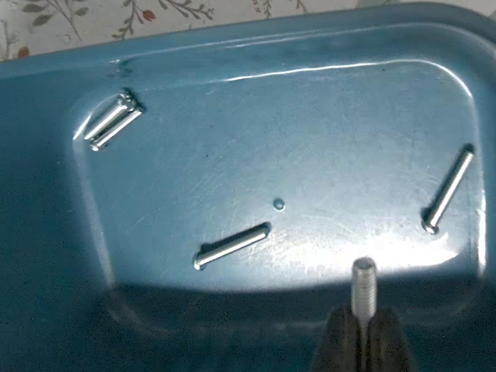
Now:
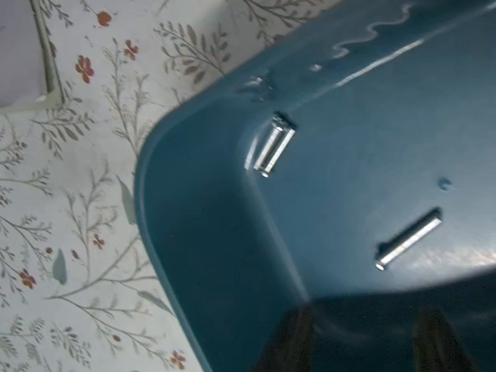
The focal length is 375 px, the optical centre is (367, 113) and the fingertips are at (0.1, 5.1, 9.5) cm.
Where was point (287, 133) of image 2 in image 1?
[132, 113]
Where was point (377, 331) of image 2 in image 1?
[177, 326]
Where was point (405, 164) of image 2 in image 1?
[247, 177]
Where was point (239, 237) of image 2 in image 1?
[44, 208]
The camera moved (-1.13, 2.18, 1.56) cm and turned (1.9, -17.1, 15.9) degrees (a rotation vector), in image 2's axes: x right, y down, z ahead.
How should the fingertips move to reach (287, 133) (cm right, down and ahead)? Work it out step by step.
In image 1: (132, 113)
Lens distortion: small, but non-square pixels can throw off triangulation
Depth ~ 20.6 cm
Right of the camera = (x - centre x) * depth / focal length = (287 - 367) * 20.6 / 375 = -4.4 cm
Down from the camera = (y - centre y) * depth / focal length = (133 - 113) * 20.6 / 375 = 1.1 cm
From the fingertips = (right, down, depth) - fingertips = (-4.4, 1.1, 20.6) - (0.1, 5.1, 9.5) = (-4.5, -4.0, 11.1) cm
Between the fingers? no
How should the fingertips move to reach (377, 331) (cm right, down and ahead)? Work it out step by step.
In image 1: (177, 326)
Lens distortion: small
Corrected for the turn = (177, 326) rotated by (-1.9, 17.1, -15.9) degrees = (360, 353)
Shift in y = 353 - 331 = 22 px
Pixels from centre = 353 - 113 = 240 px
Depth = (focal length * move down - pixels from centre * move ahead) / shift = (375 * 2.18 - 240 * 1.56) / 22 = (817.5 - 374.4) / 22 = 443.1 / 22 = 20.1 cm
Right of the camera ~ 0.5 cm
Down from the camera ~ 10.9 cm
From the fingertips = (right, down, depth) - fingertips = (0.5, 10.9, 20.1) - (0.1, 5.1, 9.5) = (0.4, 5.8, 10.6) cm
Between the fingers? no
